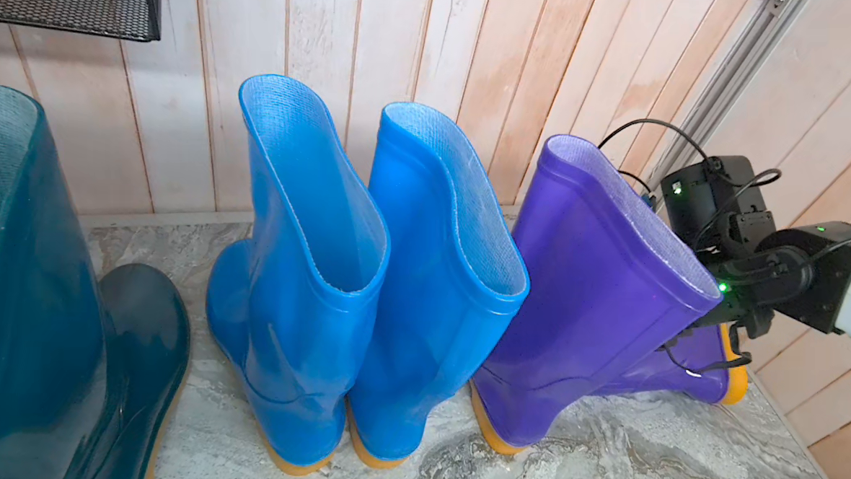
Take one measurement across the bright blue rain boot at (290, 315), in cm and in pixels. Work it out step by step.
True size ≈ 25.5 cm
Opposite edges: (269, 449), (325, 107)
Size in pixels = √((325 - 269)² + (449 - 107)²) = 347 px
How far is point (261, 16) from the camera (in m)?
0.46
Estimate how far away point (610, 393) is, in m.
0.57
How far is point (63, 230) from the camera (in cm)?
23.0
